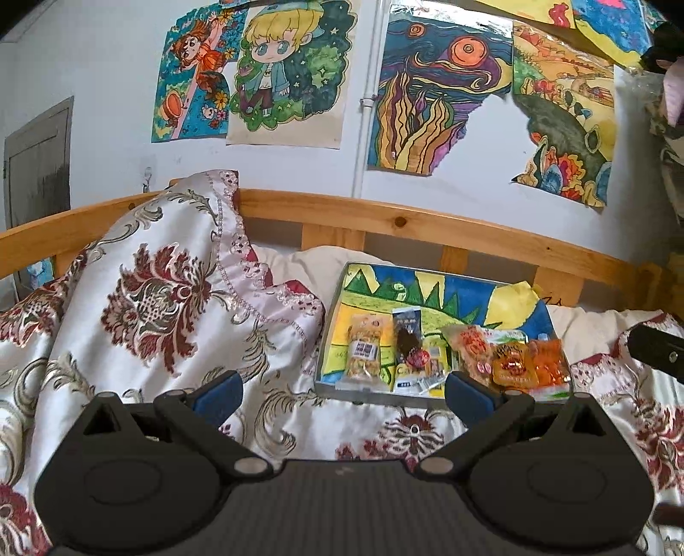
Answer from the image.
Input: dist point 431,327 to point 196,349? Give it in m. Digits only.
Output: 0.336
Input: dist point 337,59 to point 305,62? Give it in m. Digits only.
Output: 0.066
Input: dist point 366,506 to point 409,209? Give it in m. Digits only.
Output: 0.519
